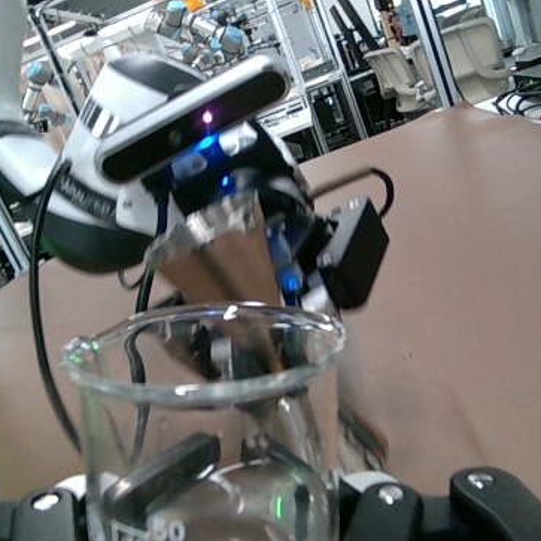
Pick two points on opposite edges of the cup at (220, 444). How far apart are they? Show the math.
Real size ≈ 4.8 cm
Endpoints: (82, 444), (337, 444)
Size in the image = 337 - 82 = 255 px
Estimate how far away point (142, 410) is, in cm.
9.8
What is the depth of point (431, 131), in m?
1.19
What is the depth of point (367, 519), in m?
0.10
